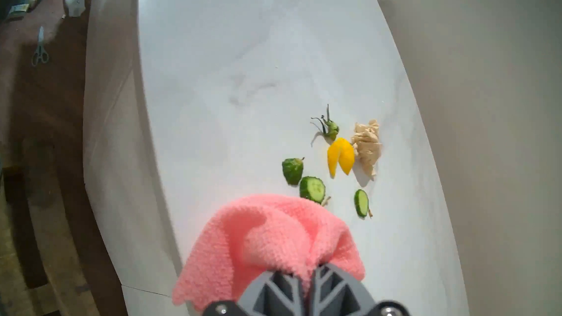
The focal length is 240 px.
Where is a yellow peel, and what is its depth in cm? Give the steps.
Location: (343, 158)
Edge pixels: (337, 138), (343, 172)
Span in the image = sqrt((343 - 337)**2 + (172 - 138)**2) = 35 px
True span ~ 3.6 cm
Depth = focal length * true span / span in the image = 240 * 3.6 / 35 = 24.7 cm
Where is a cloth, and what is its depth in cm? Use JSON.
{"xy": [270, 239], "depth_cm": 10.7}
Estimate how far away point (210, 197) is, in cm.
13.2
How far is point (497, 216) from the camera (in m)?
0.83
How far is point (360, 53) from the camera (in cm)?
41.5
